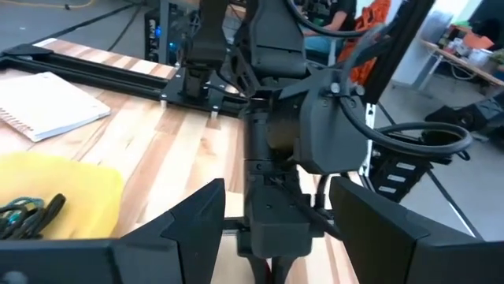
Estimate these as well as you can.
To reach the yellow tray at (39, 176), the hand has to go left.
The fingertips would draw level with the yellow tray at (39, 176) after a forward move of 16.5 centimetres.
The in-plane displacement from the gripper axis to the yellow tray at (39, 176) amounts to 26.0 centimetres left and 7.9 centimetres down.
